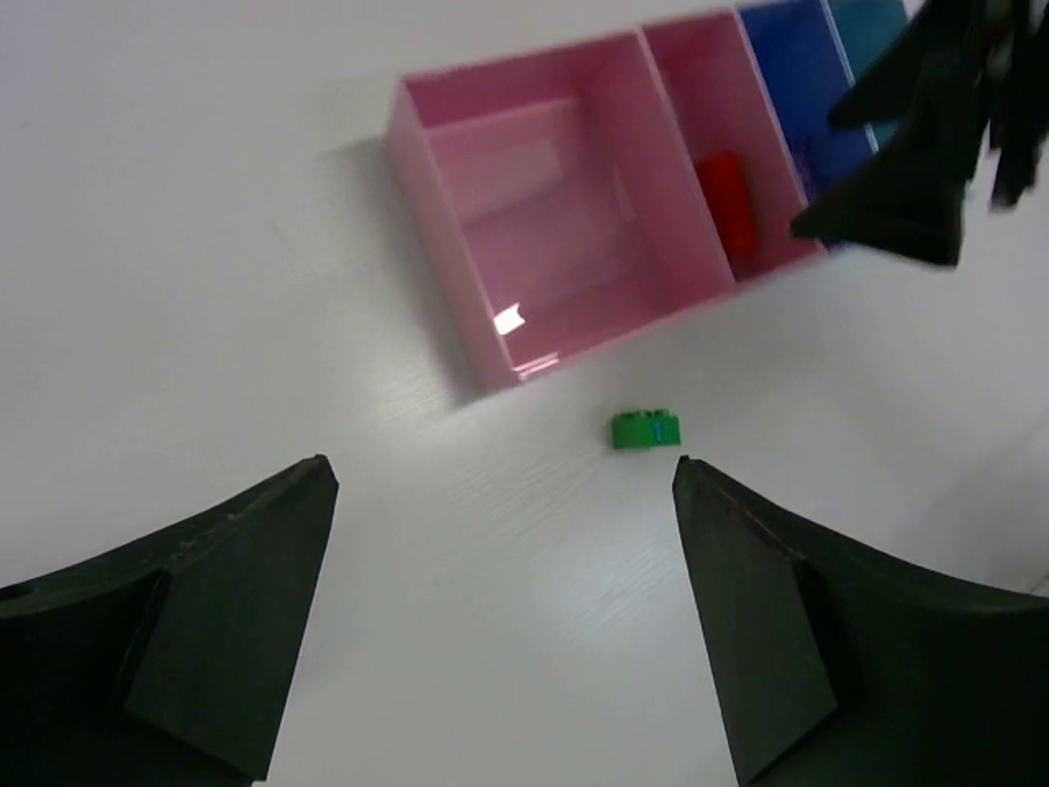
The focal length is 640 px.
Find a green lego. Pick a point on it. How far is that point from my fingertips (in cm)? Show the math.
Where the fingertips would meet: at (501, 474), depth: about 14.9 cm
Green lego: at (648, 430), depth: about 39.7 cm
Ahead = object depth - fingertip depth = 39.7 - 14.9 = 24.8 cm
Right of the fingertips: about 7.9 cm
Down from the fingertips: about 0.4 cm
Straight-line distance = sqrt(ahead^2 + right^2 + down^2) = sqrt(24.8^2 + 7.9^2 + 0.4^2) = 26.0 cm
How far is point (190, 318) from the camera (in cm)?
34.2
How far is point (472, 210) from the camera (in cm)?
39.9
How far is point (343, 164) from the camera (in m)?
0.376
